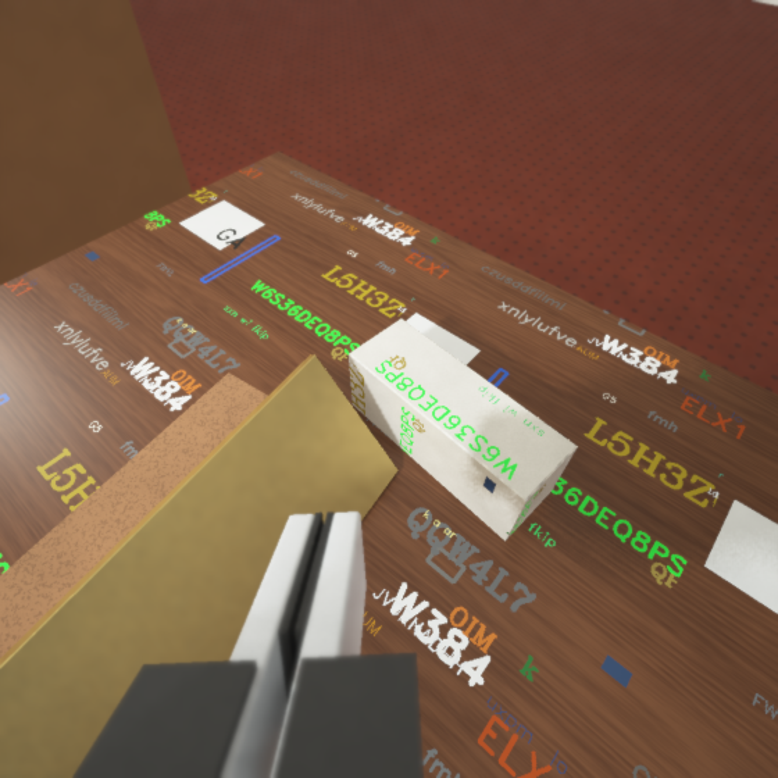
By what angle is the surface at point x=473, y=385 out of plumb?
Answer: 90°
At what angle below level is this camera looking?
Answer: 52°
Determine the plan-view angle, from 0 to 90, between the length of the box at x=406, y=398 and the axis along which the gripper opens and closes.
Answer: 48°
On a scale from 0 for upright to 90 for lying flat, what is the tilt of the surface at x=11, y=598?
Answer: 90°
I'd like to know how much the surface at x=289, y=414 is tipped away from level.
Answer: 52°
